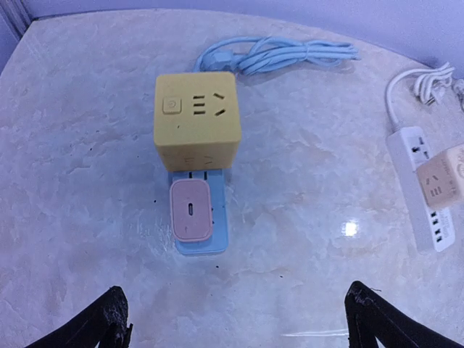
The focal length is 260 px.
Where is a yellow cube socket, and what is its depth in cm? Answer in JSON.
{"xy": [197, 133], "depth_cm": 16.6}
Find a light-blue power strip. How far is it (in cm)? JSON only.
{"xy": [210, 248], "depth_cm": 20.4}
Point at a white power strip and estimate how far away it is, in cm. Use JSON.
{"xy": [408, 146], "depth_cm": 25.8}
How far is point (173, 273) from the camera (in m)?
0.215
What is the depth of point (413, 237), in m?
0.256
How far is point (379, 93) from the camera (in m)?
0.317
